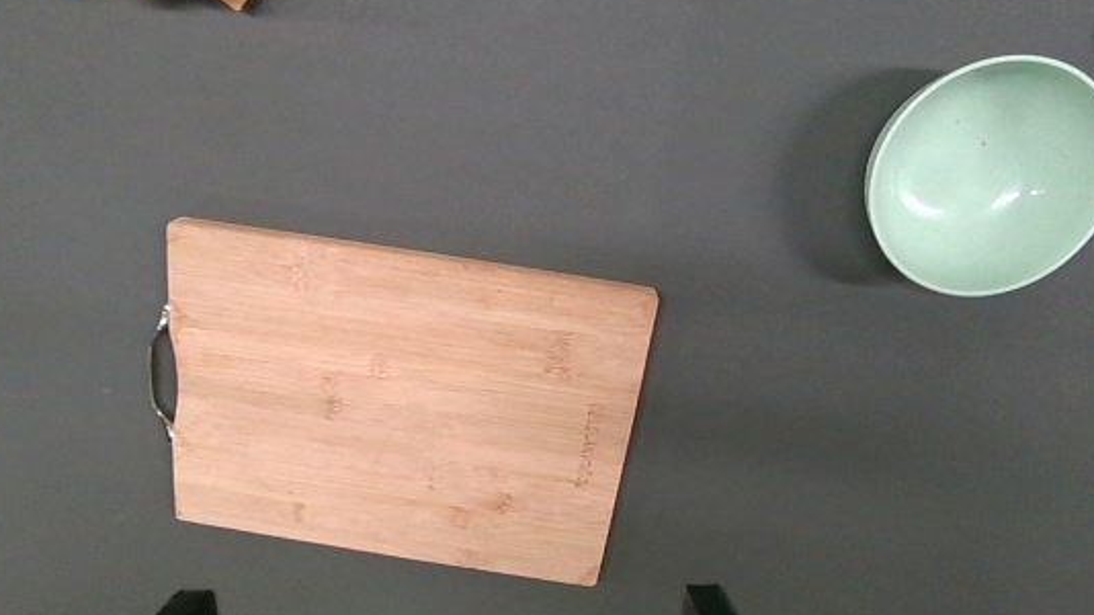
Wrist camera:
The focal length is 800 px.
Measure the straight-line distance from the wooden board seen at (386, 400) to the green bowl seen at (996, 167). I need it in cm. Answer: ~41.8 centimeters
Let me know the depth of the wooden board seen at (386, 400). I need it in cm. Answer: ~56.1 centimeters
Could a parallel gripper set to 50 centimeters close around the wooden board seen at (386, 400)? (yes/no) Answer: Yes
